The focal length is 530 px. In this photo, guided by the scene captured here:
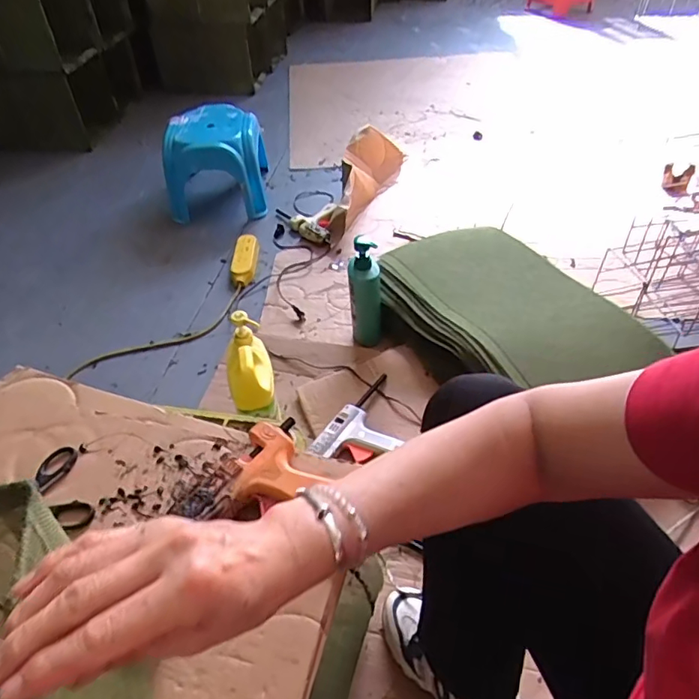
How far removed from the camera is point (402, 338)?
43.75 inches

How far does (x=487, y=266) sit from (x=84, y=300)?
3.123ft

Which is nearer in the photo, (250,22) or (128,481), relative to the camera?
(128,481)

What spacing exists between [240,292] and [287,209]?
0.398 metres

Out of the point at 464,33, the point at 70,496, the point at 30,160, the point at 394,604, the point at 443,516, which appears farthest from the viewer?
the point at 464,33

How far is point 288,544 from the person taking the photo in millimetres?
307

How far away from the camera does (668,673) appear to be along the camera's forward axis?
297mm

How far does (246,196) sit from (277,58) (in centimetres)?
118.2

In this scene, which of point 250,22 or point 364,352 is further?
point 250,22

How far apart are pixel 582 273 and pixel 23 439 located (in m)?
1.240

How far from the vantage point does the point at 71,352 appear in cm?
124.2

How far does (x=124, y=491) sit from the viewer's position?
1.876ft

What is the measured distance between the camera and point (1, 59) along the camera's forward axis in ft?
5.635

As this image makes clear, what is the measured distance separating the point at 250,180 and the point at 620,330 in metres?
1.051

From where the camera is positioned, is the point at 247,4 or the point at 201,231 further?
the point at 247,4

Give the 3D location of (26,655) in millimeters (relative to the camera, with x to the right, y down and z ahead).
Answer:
(-134, 127, 222)

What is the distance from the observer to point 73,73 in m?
1.835

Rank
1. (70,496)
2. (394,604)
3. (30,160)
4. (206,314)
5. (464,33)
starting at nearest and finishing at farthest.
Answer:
(70,496)
(394,604)
(206,314)
(30,160)
(464,33)

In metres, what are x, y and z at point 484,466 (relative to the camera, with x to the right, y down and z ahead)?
(0.091, 0.079, 0.359)

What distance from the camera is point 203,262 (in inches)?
54.63

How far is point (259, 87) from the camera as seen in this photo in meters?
2.172

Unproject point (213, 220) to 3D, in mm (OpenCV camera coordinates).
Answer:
(-377, -358, 1476)

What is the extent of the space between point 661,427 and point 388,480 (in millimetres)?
162
